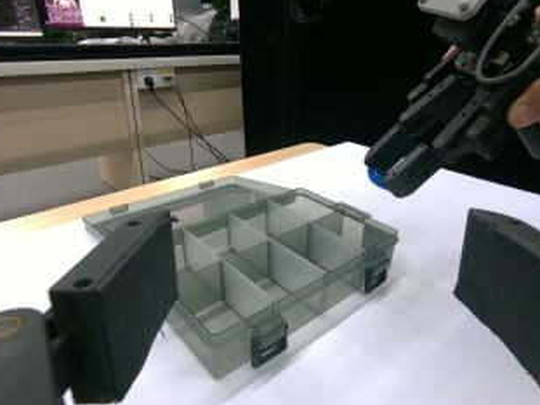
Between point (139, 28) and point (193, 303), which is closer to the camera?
point (193, 303)

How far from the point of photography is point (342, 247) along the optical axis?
0.32 metres

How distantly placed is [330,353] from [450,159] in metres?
0.16

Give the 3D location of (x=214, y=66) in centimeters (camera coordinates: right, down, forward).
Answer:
(-21.9, -54.0, 150.5)

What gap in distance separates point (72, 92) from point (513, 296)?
4.678 ft

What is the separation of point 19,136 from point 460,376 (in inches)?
55.52

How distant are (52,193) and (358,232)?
7.251 ft

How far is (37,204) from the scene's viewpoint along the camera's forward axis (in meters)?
2.02

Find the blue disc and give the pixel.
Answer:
[377,176]

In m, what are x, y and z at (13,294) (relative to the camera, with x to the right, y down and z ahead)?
(-0.210, 0.075, 0.315)

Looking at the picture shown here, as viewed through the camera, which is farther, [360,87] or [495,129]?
[360,87]

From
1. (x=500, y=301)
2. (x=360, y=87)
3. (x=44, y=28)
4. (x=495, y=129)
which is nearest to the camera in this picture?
(x=500, y=301)

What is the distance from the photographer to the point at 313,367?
248 millimetres

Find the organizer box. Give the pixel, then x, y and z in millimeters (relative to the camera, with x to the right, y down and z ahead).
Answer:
[268,256], at (-1, 46, 323)

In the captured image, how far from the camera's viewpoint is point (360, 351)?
259 millimetres

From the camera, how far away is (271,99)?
1.29 meters

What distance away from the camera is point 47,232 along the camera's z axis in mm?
409

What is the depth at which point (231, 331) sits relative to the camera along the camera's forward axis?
22.8 centimetres

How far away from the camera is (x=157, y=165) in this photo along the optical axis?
1589 millimetres
